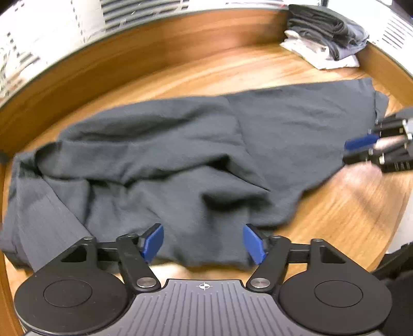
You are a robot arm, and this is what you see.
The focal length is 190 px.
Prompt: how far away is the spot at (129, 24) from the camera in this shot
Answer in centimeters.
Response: Looks like 29.4 cm.

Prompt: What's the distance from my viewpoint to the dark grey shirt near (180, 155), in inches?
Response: 8.5 in.

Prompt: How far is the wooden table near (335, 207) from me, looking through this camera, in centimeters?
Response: Looks like 21.9 cm.

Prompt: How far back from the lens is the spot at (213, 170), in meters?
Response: Approximately 0.210 m.

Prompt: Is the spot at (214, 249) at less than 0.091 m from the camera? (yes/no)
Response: no

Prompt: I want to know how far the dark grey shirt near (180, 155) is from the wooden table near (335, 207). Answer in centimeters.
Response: Best guess: 21.8 cm.

